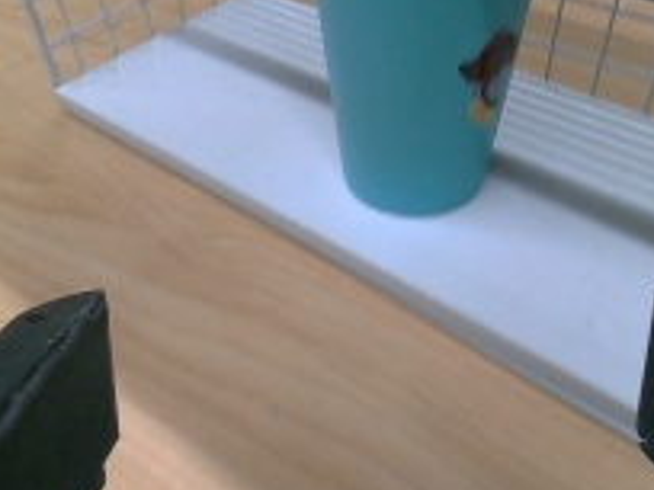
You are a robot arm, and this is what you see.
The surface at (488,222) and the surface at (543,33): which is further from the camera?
the surface at (543,33)
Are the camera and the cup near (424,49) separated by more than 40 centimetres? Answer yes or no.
no
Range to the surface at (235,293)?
about 28.1 centimetres
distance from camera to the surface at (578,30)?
about 41.9 centimetres
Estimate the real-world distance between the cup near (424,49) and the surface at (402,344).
about 10.5 centimetres
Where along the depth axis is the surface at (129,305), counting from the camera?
about 28.0 centimetres
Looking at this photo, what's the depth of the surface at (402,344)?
about 25.8 centimetres
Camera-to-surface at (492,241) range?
about 27.4 centimetres
